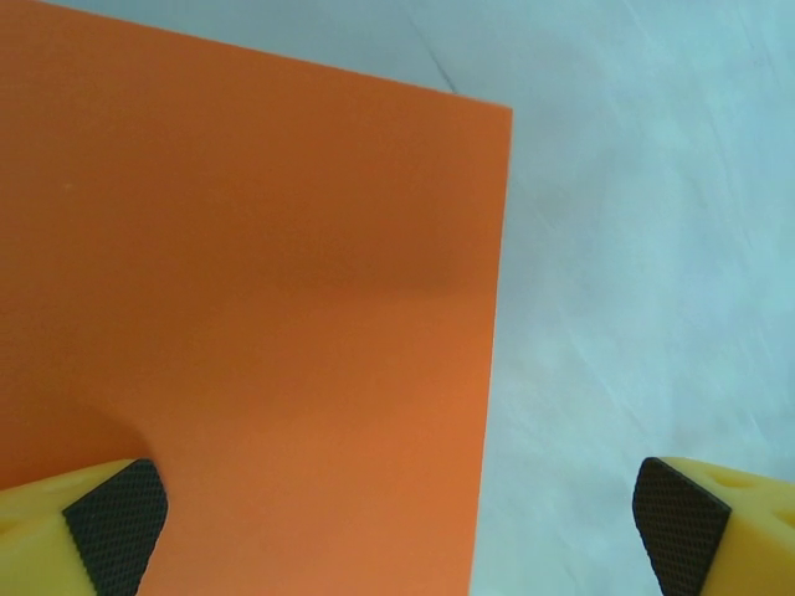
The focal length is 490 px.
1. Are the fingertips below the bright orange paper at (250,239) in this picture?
Yes.
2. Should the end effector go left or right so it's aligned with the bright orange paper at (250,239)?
Left!
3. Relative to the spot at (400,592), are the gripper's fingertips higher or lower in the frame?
The gripper's fingertips are higher in the frame.
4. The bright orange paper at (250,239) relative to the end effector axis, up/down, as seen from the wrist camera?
You need 42 mm up.
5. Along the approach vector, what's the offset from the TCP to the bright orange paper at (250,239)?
21 mm along the approach axis.
